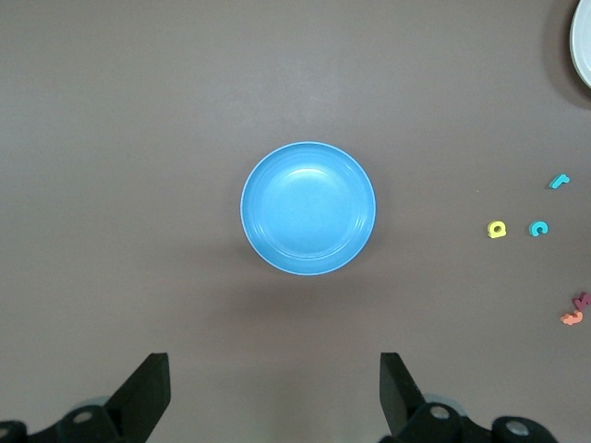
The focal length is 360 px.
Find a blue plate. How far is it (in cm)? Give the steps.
Location: (308, 198)
Opposite edges: (241, 208), (375, 208)
Size in pixels = 375 - 241 = 134 px
Real size ~ 19.5 cm
Distance from the camera = focal length * real size / size in pixels = 360 * 19.5 / 134 = 52.4 cm
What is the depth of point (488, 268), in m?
0.564
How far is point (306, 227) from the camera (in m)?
0.546
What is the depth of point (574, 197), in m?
0.545
